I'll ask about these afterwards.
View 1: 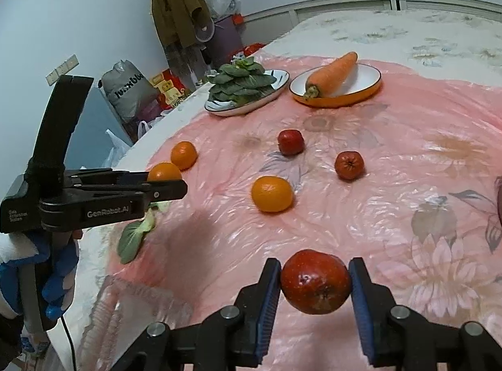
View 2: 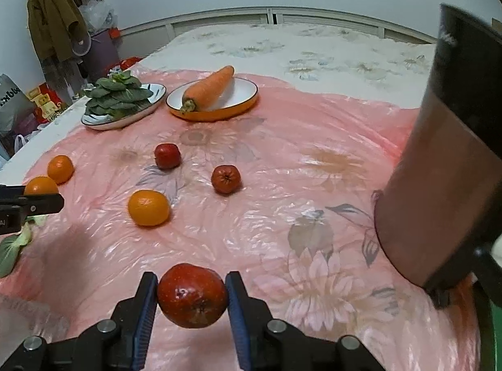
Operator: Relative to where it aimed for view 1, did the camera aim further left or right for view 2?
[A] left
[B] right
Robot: B
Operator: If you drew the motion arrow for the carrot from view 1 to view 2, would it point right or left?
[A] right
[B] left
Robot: B
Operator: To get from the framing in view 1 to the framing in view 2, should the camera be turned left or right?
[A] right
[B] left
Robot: A
